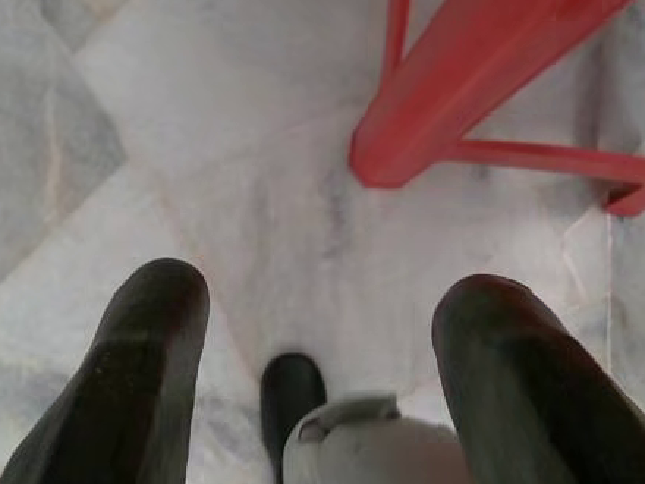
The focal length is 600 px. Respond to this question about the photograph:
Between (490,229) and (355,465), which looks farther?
(490,229)

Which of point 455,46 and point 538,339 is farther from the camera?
point 455,46

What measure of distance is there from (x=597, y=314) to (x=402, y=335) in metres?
0.23

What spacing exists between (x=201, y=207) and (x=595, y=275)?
1.491 feet

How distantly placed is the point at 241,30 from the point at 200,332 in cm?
64.4

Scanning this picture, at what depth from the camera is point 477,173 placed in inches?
27.48

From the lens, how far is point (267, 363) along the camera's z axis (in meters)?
0.65

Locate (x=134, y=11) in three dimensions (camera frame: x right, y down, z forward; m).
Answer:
(-0.214, -0.261, 0.677)

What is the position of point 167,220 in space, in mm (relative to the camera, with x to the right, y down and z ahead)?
(-172, -24, 653)

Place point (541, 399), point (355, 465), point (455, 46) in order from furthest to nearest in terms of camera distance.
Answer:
point (455, 46) > point (355, 465) > point (541, 399)

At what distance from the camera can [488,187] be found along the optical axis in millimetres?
699

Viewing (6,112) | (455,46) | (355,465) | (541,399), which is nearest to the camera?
(541,399)

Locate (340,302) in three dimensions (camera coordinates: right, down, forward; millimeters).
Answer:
(19, 67, 663)

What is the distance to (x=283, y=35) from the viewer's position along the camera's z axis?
0.69m

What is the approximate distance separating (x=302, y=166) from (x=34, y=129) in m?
0.30

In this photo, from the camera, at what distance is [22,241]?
635 mm

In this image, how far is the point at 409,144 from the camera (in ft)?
1.82

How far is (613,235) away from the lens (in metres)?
0.71

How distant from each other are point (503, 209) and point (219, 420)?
39.6 cm

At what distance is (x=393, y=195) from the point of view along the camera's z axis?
68.3 centimetres

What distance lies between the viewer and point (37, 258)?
0.63 meters

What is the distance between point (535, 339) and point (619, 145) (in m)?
0.73

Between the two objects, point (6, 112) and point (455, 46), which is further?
point (6, 112)
